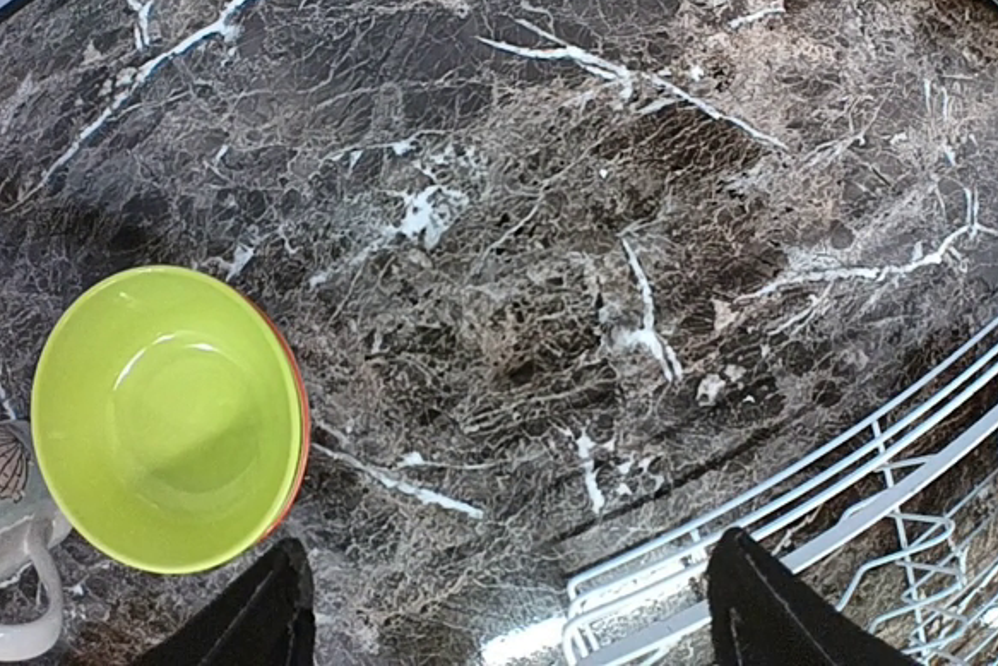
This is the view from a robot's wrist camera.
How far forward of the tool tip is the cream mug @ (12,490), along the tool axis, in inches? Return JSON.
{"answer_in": 2.6}

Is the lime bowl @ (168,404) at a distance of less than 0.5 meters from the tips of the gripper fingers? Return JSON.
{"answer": true}

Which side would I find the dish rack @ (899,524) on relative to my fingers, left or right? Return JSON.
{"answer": "right"}

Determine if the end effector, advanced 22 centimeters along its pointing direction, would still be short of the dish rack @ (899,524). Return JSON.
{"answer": false}

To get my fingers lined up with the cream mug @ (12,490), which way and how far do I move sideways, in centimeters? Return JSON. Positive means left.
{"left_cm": 22.7}

